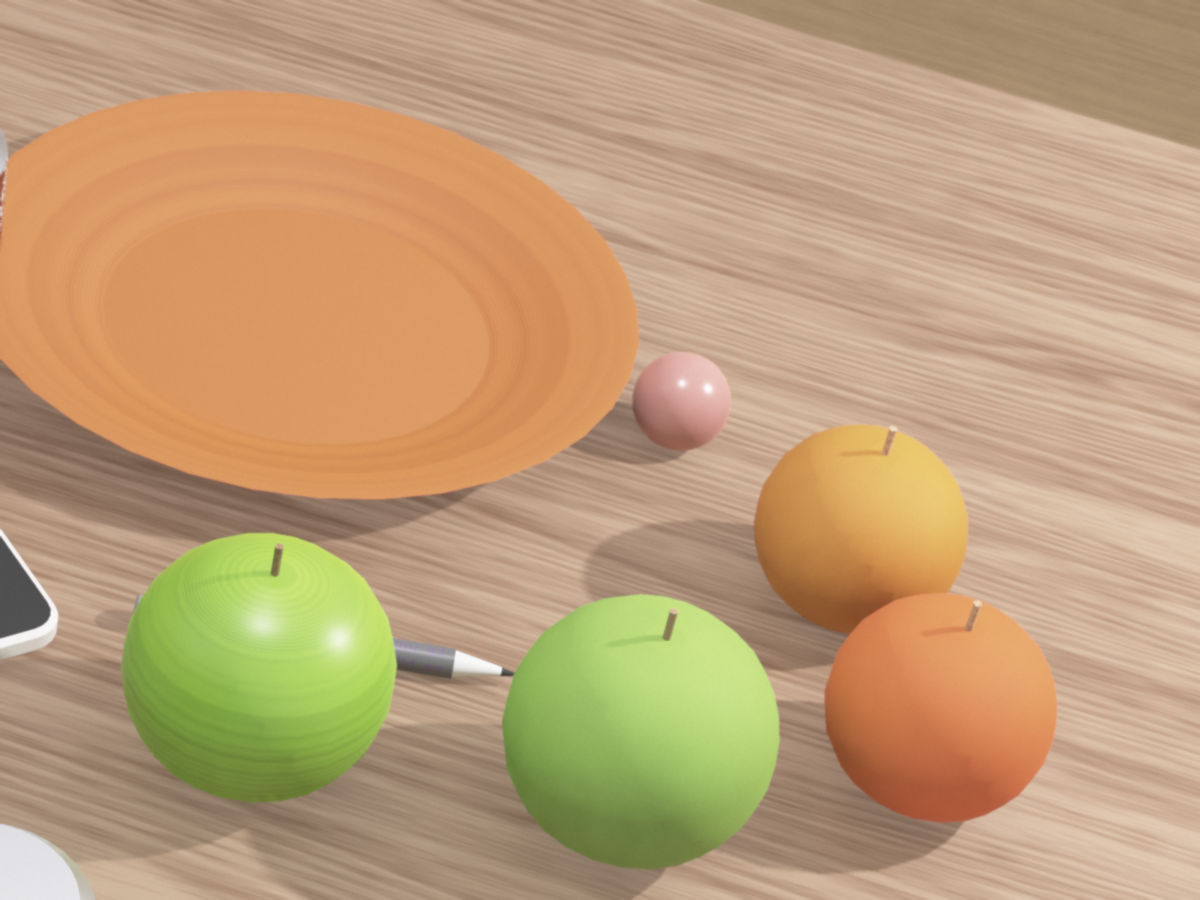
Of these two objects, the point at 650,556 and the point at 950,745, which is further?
the point at 650,556

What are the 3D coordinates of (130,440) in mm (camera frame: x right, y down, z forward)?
(-147, -3, 932)

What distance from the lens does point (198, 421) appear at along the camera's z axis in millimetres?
971

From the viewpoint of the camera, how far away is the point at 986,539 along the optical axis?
1012mm

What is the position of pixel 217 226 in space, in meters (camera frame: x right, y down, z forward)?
(-0.136, -0.080, 1.061)

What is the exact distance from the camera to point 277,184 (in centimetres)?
108.2

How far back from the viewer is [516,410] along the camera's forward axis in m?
0.999

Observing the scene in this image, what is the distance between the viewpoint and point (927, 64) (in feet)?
8.667

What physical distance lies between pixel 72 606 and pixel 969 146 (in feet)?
1.546

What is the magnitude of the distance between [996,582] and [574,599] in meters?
0.148

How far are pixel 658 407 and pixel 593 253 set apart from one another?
0.089m

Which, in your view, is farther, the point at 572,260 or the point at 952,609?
the point at 572,260

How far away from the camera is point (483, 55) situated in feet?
3.918

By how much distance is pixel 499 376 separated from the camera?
1.020 m

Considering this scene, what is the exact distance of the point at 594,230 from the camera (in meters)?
1.071

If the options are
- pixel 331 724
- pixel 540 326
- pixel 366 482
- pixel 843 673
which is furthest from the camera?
pixel 540 326

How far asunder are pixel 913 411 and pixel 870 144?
0.574 ft
